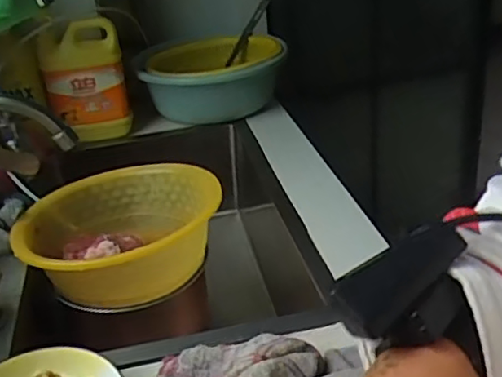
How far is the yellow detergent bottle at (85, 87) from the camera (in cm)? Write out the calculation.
Edge pixels: (73, 21), (95, 141)
Physical size ~ 22.4 cm
Apparent size = sqrt((95 - 73)**2 + (141 - 21)**2) = 122 px
Focal length ~ 590 px
Depth = focal length * physical size / apparent size = 590 * 22.4 / 122 = 108.3 cm
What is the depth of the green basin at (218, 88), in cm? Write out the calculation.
Edge pixels: (133, 66), (288, 50)
Physical size ~ 31.2 cm
Apparent size = sqrt((288 - 133)**2 + (66 - 50)**2) = 156 px
Depth = focal length * physical size / apparent size = 590 * 31.2 / 156 = 118.0 cm
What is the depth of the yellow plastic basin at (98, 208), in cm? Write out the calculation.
Edge pixels: (12, 250), (222, 192)
Physical size ~ 31.3 cm
Apparent size = sqrt((222 - 12)**2 + (250 - 192)**2) = 218 px
Depth = focal length * physical size / apparent size = 590 * 31.3 / 218 = 84.7 cm
